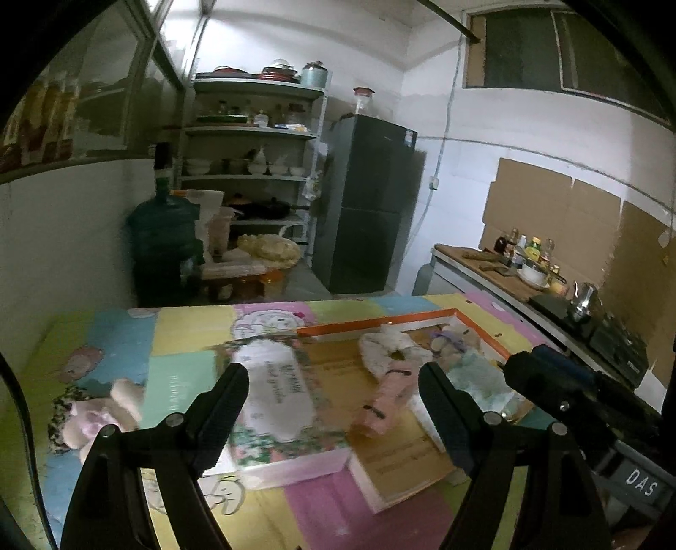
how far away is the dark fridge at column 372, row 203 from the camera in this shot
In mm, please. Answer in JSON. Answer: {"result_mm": 1913}
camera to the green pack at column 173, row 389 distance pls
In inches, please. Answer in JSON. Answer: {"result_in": 6.4}
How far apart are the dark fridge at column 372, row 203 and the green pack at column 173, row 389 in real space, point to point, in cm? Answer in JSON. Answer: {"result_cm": 196.1}
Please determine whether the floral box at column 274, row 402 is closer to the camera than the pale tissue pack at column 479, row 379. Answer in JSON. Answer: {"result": true}
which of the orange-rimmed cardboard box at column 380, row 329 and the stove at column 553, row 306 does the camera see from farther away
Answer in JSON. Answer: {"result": "stove"}
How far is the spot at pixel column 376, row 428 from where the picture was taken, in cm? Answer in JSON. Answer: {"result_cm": 20.9}
